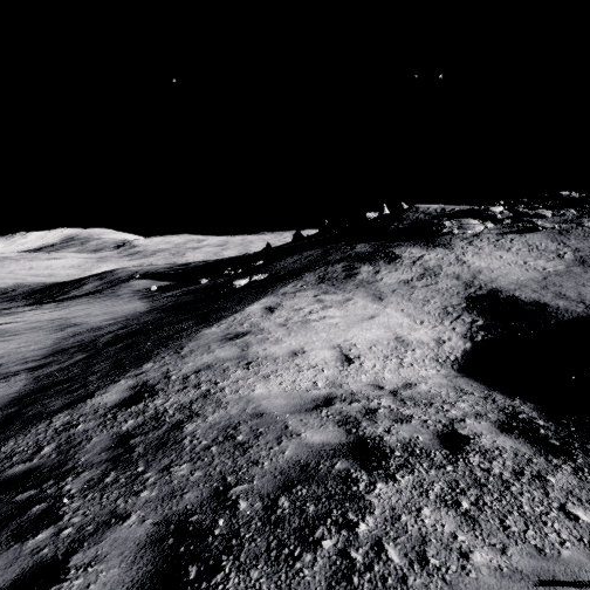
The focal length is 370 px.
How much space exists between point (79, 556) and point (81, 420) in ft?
10.3

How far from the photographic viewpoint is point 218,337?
9.09m

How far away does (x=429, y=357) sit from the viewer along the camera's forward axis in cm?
854

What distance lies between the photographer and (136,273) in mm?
70102

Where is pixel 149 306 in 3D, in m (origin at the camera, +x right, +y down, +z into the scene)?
(-7.75, 0.65, 19.89)

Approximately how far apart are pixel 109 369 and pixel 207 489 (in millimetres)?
5481

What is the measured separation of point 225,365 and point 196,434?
257 cm

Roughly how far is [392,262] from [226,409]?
14.9 m

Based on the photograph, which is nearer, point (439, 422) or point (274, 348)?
point (439, 422)

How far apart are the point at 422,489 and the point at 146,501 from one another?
2484mm

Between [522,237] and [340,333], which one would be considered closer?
[340,333]

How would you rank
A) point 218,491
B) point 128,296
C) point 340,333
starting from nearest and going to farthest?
1. point 218,491
2. point 340,333
3. point 128,296

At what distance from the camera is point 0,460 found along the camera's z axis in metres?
4.65

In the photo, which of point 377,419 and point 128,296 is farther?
point 128,296

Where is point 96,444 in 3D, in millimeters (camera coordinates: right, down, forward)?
(-2592, 1961, 4801)

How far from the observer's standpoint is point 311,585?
2.26 meters

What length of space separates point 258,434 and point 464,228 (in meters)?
23.3

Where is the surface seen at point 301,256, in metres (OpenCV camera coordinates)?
(0.46, -2.61, 26.57)

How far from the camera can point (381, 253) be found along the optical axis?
21725 millimetres

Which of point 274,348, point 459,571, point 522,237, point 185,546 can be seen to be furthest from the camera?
point 522,237

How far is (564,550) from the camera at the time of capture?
2430 millimetres

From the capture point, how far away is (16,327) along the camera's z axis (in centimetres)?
1588

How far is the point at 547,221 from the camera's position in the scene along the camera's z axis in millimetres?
23262
